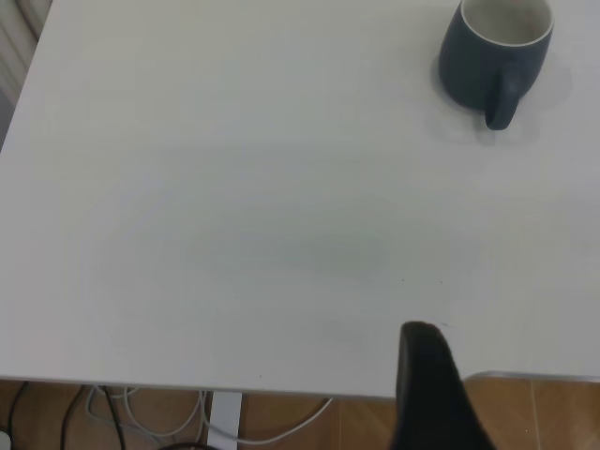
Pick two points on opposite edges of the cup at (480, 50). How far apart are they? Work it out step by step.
Actual size ≈ 9.2 cm
Edges: (445, 37), (538, 72)
Apparent size = √((538 − 445)² + (72 − 37)²) = 99 px
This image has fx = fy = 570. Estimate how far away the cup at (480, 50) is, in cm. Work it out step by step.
Depth = focal length × actual size ÷ apparent size = 570 × 9.2 ÷ 99 = 53.0 cm
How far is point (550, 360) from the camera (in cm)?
46.1
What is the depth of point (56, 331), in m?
0.483
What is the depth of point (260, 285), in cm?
49.6
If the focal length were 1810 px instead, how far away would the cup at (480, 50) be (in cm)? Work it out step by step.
Depth = focal length × actual size ÷ apparent size = 1810 × 9.2 ÷ 99 = 168.2 cm
